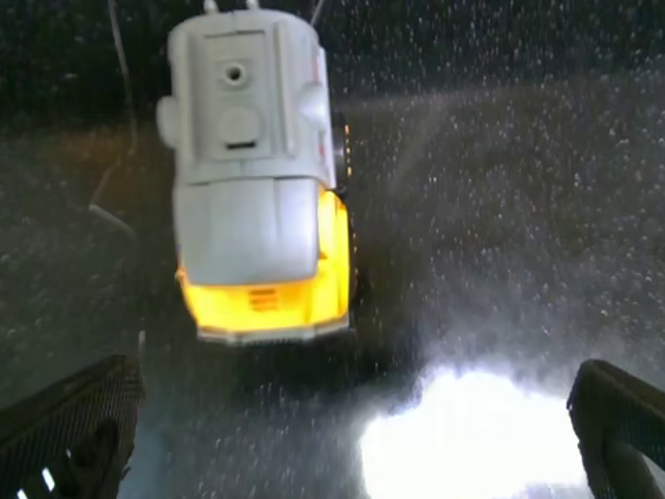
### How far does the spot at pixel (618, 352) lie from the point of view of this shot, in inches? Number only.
7.3

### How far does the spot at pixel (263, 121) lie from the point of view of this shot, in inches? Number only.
4.7

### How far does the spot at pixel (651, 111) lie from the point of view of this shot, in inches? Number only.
7.7

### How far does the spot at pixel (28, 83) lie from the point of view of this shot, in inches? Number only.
7.6

